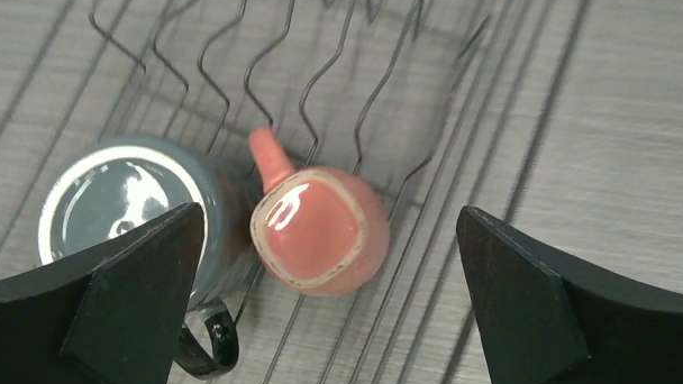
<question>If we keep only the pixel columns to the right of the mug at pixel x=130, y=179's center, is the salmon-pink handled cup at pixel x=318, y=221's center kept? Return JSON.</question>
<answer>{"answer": "yes"}</answer>
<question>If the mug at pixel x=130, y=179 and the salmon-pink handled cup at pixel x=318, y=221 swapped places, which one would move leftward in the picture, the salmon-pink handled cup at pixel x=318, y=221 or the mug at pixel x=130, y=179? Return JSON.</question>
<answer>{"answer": "the salmon-pink handled cup"}</answer>
